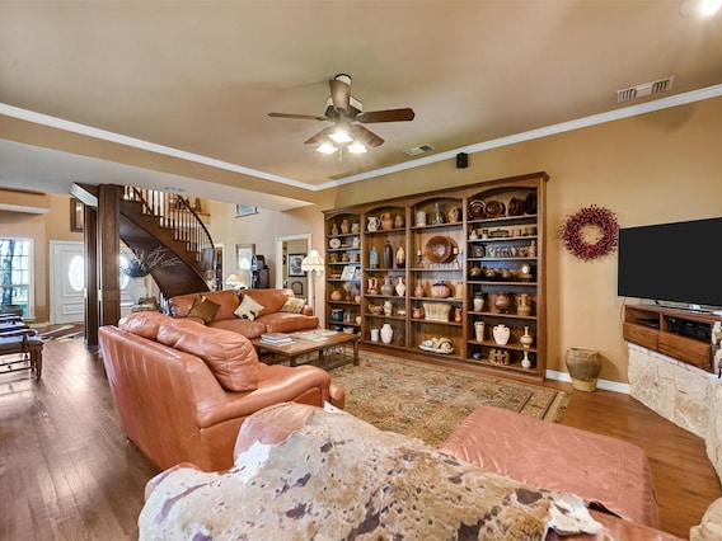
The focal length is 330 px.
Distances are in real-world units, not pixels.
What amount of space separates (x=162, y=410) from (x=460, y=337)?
146 inches

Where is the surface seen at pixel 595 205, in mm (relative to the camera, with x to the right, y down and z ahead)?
(2582, -718, 3616)

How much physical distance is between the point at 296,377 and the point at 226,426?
0.50 m

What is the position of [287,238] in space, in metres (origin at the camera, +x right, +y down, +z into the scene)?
(-1.59, -0.70, 7.20)

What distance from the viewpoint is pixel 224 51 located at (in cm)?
255

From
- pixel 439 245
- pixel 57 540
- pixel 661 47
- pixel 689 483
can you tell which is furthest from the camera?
pixel 439 245

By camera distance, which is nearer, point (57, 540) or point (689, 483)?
point (57, 540)

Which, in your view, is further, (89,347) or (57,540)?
(89,347)

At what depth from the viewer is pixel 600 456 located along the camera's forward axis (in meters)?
1.46

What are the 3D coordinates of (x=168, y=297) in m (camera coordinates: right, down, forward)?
(-3.91, 0.56, 6.75)

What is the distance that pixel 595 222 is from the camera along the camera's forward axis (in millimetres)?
3602

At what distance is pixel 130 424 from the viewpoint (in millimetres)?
2374

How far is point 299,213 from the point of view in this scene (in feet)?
22.9

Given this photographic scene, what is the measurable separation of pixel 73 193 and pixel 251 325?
3706 millimetres

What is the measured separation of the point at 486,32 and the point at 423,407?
307cm

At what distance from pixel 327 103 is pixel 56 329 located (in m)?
8.23

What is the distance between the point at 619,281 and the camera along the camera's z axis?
3301 millimetres

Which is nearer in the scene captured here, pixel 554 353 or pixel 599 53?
pixel 599 53

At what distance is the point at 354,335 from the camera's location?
4.38 meters

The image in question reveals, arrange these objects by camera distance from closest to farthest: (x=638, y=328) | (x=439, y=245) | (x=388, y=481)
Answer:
1. (x=388, y=481)
2. (x=638, y=328)
3. (x=439, y=245)

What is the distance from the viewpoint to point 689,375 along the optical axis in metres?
2.60

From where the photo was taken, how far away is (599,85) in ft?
9.86

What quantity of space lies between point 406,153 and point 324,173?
1668 mm
